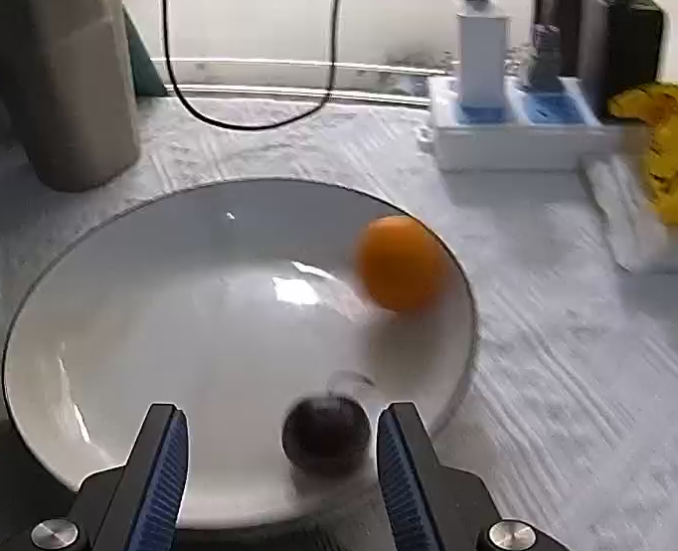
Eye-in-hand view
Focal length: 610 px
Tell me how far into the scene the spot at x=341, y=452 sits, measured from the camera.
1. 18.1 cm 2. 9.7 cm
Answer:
1
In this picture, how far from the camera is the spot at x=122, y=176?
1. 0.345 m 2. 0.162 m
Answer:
1
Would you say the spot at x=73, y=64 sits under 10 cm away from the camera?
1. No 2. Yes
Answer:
1
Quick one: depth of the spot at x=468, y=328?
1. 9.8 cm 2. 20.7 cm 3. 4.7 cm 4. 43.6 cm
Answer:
2
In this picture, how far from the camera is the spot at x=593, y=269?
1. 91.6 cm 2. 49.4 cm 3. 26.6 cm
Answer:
3
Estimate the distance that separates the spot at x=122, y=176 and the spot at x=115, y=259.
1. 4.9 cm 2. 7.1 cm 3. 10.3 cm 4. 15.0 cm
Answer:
3
